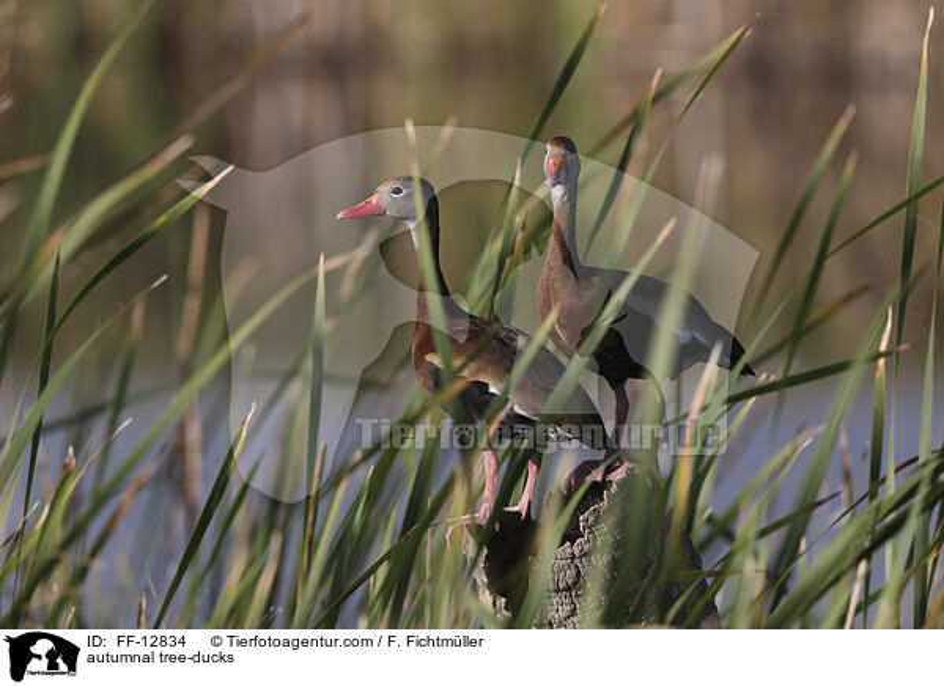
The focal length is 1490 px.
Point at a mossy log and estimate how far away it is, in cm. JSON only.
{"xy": [595, 567], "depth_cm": 166.6}
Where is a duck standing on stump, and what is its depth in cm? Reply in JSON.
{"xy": [482, 353], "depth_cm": 154.5}
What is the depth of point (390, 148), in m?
1.70
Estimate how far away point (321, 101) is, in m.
2.10
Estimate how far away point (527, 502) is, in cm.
163.2
